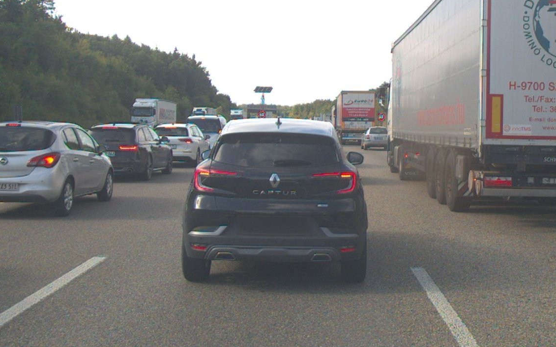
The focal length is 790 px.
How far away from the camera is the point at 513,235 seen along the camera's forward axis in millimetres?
11102

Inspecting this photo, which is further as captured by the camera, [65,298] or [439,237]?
[439,237]

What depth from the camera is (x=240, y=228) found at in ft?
23.5

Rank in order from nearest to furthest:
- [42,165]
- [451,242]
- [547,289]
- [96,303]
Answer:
1. [96,303]
2. [547,289]
3. [451,242]
4. [42,165]

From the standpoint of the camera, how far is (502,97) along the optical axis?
1104cm

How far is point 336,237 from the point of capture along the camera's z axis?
715 cm

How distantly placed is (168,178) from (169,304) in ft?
50.1

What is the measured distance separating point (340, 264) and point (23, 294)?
2827 mm

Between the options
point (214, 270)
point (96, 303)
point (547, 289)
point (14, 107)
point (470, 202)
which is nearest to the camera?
point (96, 303)

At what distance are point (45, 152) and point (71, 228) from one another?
4.68 feet

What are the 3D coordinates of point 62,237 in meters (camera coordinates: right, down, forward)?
(-2.84, 0.80, 10.88)

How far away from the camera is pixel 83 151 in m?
14.1

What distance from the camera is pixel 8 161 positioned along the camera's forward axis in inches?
496

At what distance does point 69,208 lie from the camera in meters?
13.1

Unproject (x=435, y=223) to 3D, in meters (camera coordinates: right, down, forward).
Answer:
(2.51, 0.76, 12.52)

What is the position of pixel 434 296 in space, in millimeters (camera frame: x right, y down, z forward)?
(1407, 1056, 7121)

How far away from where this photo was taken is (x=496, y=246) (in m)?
10.2

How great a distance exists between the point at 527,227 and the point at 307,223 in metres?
5.57

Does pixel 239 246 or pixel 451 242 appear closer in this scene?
pixel 239 246

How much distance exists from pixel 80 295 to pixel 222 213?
1.45 meters

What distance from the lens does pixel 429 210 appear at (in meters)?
14.2

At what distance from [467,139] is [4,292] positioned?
24.1 feet
